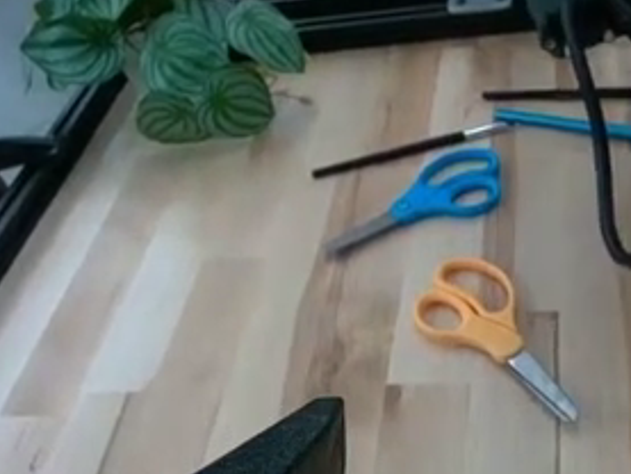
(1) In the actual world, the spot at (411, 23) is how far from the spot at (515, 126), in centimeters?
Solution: 14.7 centimeters
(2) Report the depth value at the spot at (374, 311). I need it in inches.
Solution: 16.1 inches
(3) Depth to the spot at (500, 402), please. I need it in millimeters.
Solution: 344 millimeters
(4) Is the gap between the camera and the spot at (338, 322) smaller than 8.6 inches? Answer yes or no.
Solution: no
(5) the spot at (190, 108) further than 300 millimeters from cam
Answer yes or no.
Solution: yes
